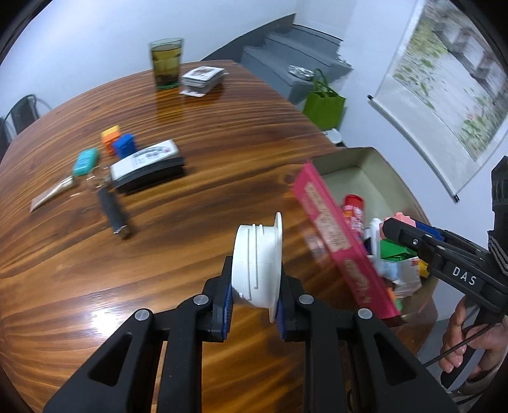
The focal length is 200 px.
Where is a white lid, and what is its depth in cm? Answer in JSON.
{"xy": [256, 268], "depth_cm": 8.8}
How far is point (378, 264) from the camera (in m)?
0.179
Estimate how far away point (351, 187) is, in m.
0.299
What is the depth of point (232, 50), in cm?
136.4
